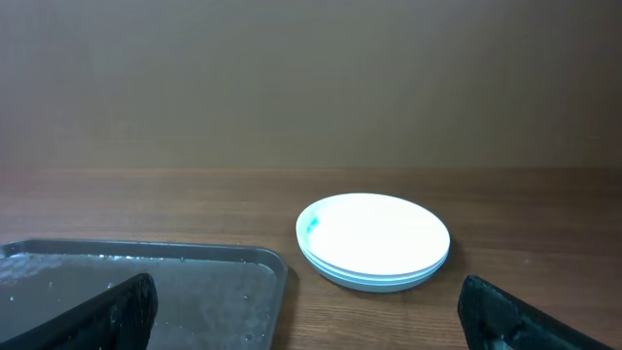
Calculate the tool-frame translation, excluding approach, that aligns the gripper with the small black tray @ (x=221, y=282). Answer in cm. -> 9.9 to the left and 18.7 down
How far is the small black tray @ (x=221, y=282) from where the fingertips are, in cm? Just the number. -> 29.0
